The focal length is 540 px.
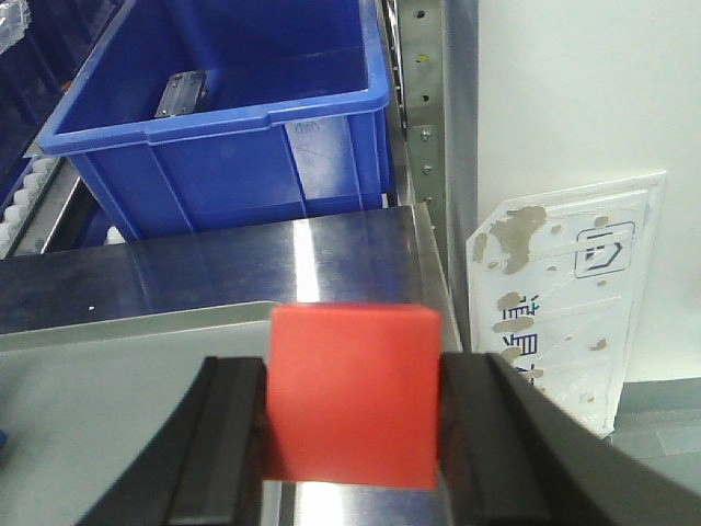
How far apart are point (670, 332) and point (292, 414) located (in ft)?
3.74

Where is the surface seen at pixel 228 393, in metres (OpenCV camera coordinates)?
(-0.023, 0.028, 0.104)

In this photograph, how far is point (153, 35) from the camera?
2.630 ft

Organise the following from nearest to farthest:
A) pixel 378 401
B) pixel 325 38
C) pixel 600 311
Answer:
pixel 378 401 → pixel 325 38 → pixel 600 311

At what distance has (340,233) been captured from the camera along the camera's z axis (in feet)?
1.85

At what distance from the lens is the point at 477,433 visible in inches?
3.57

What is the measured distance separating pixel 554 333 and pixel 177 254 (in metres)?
0.70

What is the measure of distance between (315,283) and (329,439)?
403mm

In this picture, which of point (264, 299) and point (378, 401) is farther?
point (264, 299)

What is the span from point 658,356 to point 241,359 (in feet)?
3.88

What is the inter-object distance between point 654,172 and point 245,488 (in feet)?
2.92

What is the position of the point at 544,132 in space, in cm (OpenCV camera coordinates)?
(27.6, -15.9, 76.8)

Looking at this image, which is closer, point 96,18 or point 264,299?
point 264,299

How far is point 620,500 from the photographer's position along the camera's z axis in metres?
0.07

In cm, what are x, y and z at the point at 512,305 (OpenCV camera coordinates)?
(27.9, 10.4, 93.2)

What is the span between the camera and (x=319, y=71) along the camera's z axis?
2.852 feet

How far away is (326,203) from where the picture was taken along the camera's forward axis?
59.4 cm

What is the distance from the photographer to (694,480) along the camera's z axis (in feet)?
3.57

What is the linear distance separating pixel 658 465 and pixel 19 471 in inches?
46.42

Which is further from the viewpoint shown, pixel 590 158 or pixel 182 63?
pixel 182 63

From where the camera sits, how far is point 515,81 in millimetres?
723

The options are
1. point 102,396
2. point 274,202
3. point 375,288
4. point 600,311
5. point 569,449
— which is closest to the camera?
point 569,449

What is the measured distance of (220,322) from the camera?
0.47m
